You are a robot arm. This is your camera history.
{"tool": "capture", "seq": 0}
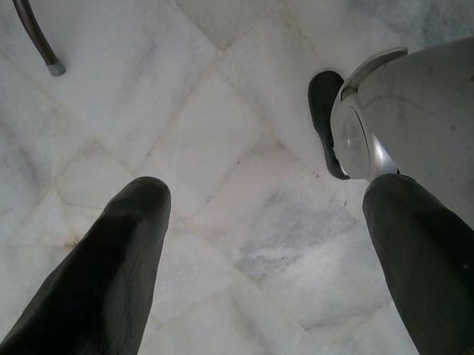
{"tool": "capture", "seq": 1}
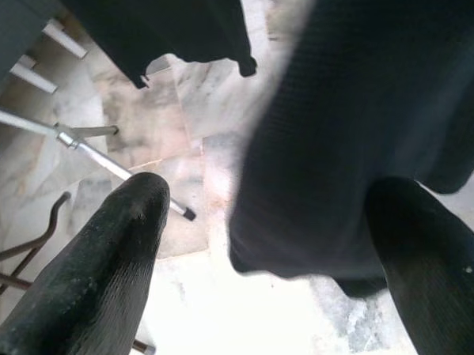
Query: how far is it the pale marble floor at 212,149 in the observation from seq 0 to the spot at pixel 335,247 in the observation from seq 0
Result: The actual distance between the pale marble floor at 212,149 in the observation from seq 0 and the spot at pixel 335,247 in the observation from seq 0 is close to 303 millimeters.
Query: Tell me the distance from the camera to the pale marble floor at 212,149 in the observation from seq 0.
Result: Seen from the camera, the pale marble floor at 212,149 in the observation from seq 0 lies at a depth of 589 millimeters.
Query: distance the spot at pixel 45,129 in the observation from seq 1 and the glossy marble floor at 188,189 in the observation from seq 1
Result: From the spot at pixel 45,129 in the observation from seq 1 to the glossy marble floor at 188,189 in the observation from seq 1 it is 387 millimeters.
